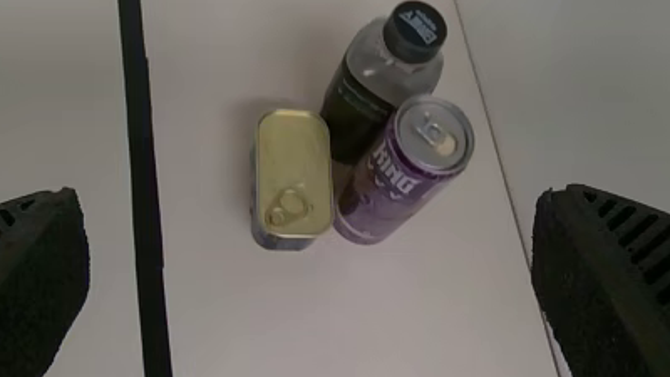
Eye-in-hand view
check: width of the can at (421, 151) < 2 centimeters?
no
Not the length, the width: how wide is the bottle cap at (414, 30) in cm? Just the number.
3.6
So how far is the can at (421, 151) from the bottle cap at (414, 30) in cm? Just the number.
8.0
